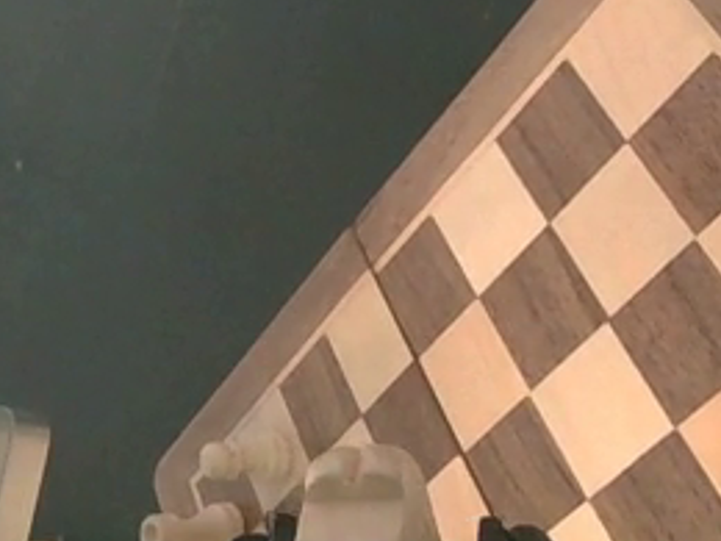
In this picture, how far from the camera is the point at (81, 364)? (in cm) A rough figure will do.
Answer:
Around 52 centimeters.
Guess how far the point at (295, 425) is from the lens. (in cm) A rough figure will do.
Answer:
Roughly 35 centimeters from the viewpoint.
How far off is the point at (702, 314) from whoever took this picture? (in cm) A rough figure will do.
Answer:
Maybe 24 centimeters.
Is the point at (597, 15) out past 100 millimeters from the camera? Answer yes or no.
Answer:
yes
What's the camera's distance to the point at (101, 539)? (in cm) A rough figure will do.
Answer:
It's about 49 centimeters away.
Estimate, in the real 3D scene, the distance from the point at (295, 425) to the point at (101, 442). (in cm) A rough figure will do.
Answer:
Somewhere around 18 centimeters.
